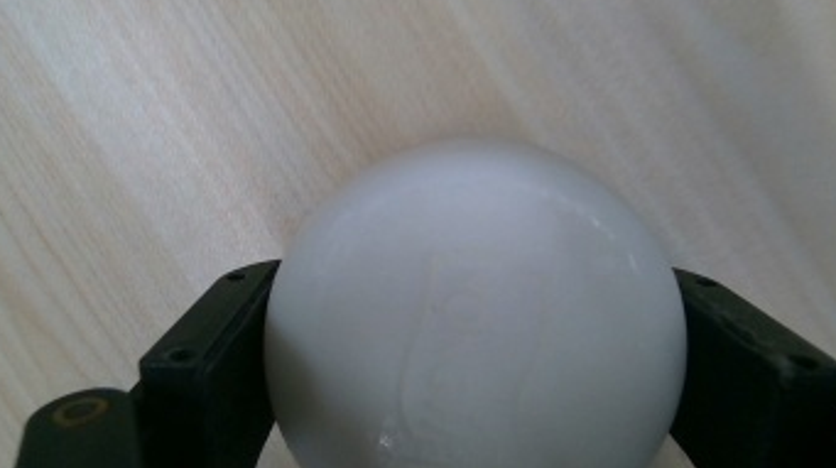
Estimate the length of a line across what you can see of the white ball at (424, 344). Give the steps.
True span ≈ 6.1 cm
Edge pixels: (266, 344), (685, 344)
Span in pixels = 685 - 266 = 419 px
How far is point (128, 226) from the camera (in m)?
0.119
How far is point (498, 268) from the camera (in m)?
0.070
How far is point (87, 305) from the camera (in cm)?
12.2
